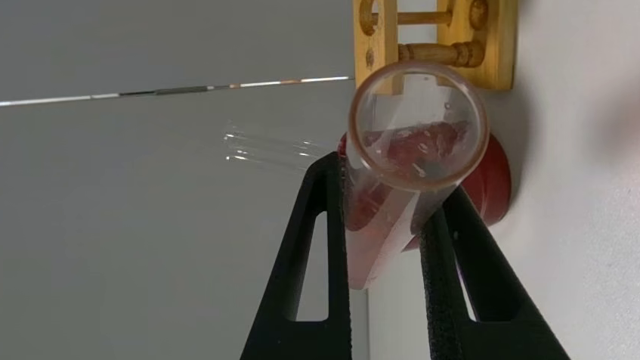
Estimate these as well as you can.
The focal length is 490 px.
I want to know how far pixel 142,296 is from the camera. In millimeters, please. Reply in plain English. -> Pixel 142,296 sits 472 millimetres from the camera.
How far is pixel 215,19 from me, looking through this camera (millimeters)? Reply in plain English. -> From the lens, pixel 215,19 is about 430 millimetres away.
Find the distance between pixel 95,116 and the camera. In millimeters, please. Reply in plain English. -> Along the camera's viewing axis, pixel 95,116 is 418 millimetres out.
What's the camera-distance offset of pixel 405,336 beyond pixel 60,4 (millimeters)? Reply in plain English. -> The additional distance from the camera to pixel 405,336, beyond pixel 60,4, is 88 millimetres.
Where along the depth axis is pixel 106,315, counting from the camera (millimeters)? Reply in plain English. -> Measured from the camera, pixel 106,315 is 465 millimetres away.
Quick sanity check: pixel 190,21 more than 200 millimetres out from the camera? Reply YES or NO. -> YES
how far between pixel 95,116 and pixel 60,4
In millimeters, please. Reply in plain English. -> Pixel 95,116 and pixel 60,4 are 90 millimetres apart.
